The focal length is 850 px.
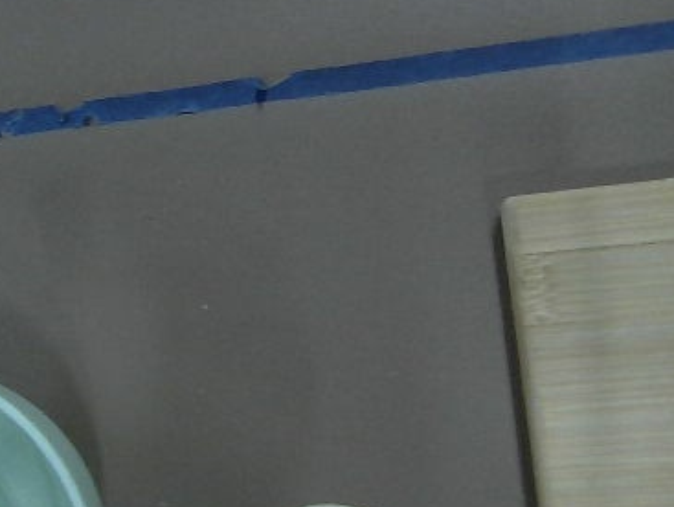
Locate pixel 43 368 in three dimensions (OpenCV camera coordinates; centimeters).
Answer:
(-11.1, 4.4, 31.5)

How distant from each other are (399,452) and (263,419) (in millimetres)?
49

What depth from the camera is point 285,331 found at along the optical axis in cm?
30.7

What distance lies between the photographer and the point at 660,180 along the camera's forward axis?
28.2 centimetres

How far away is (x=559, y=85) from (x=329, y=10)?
0.278 ft

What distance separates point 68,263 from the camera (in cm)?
31.4

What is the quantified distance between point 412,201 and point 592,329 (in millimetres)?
72

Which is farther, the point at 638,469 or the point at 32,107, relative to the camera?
the point at 32,107

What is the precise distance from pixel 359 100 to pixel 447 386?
0.345ft

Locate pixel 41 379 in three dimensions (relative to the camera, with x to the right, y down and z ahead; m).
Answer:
(-0.112, 0.048, 0.315)

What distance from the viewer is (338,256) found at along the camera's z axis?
1.002 ft

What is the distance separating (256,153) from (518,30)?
0.102 metres

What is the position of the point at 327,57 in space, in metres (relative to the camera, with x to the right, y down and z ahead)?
(-0.003, -0.071, 0.306)

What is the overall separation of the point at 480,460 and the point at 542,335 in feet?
0.165

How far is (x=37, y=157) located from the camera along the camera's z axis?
31.5cm

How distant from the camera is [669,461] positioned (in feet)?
0.916

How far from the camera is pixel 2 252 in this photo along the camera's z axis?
316mm

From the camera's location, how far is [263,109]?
30.8 cm

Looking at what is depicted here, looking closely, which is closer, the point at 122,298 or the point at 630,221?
the point at 630,221

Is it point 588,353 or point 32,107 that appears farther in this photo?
point 32,107

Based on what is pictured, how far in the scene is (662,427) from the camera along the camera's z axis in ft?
0.918
